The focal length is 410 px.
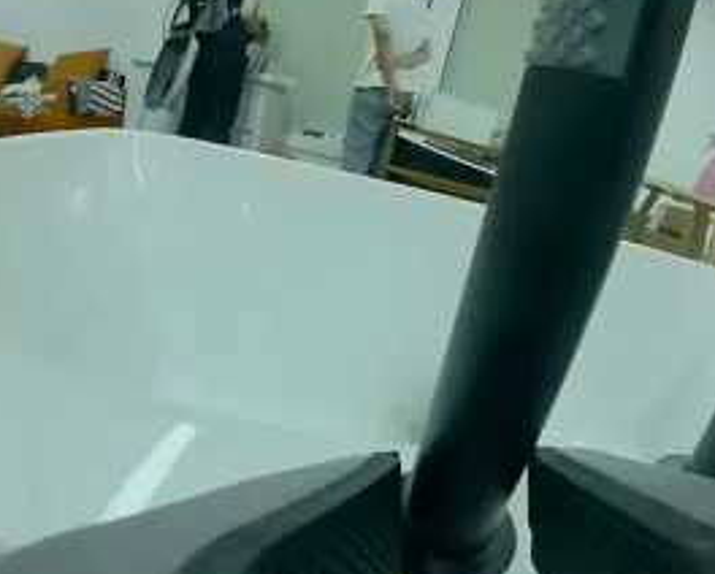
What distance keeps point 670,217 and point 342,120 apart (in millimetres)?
2397

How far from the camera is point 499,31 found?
2.573 meters

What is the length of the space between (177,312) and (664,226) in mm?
2605

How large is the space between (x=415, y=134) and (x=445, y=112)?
23.6cm

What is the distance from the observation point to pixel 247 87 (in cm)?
236.8

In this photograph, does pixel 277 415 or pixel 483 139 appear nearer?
pixel 277 415

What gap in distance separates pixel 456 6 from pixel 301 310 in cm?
275.5

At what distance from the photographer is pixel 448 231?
2.421ft

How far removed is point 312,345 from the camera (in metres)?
0.808

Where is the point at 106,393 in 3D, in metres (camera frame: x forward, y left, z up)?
(0.693, 0.443, -0.186)

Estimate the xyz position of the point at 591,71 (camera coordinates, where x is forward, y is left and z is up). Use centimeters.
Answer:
(5.2, -3.5, 3.4)

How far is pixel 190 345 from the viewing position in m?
0.822

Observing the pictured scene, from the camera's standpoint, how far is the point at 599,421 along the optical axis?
0.779 metres

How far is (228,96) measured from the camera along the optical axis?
220.1 cm

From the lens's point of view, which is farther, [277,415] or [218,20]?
[218,20]

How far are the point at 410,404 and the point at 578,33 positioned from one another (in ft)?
2.516

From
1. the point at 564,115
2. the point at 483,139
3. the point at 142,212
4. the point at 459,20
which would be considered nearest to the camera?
the point at 564,115

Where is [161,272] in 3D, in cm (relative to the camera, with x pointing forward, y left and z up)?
(77.7, 37.4, 2.5)

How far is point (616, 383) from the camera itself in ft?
2.510

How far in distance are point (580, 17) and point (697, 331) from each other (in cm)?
99.3

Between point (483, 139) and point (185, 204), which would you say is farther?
point (483, 139)

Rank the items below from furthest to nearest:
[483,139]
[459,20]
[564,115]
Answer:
[459,20]
[483,139]
[564,115]

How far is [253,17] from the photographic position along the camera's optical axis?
6.472 ft
